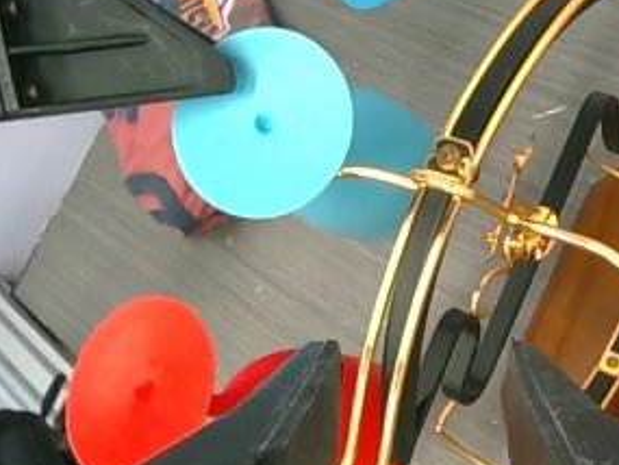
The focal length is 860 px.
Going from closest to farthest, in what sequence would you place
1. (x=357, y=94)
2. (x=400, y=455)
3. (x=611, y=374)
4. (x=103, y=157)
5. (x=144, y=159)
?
(x=400, y=455) < (x=357, y=94) < (x=611, y=374) < (x=144, y=159) < (x=103, y=157)

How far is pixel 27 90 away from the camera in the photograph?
1.099 feet

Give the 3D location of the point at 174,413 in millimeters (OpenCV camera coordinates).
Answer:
(-51, 70, 337)

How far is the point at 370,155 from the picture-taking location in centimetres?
34.4

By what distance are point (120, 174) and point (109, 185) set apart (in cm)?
1.6

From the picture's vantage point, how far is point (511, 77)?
286 mm

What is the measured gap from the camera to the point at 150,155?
746 millimetres

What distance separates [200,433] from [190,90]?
0.253 metres

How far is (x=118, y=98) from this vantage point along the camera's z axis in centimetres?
33.9

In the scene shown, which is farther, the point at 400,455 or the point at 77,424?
the point at 77,424

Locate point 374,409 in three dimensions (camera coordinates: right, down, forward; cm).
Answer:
(2.2, 6.0, 28.7)

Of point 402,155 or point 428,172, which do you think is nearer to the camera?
point 428,172

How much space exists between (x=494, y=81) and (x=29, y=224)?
2.468 ft

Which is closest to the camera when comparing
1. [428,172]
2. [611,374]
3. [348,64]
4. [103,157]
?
[428,172]

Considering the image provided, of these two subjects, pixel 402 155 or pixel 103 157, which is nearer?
pixel 402 155

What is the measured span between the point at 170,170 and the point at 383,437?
1.578 ft

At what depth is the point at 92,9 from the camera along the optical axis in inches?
13.13

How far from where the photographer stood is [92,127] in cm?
94.5

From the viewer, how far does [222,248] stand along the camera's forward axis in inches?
28.74

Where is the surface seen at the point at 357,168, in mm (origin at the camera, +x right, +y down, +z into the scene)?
(19, -25, 332)

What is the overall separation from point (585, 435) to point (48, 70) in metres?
0.286

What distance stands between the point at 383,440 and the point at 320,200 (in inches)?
5.02

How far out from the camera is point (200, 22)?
777mm
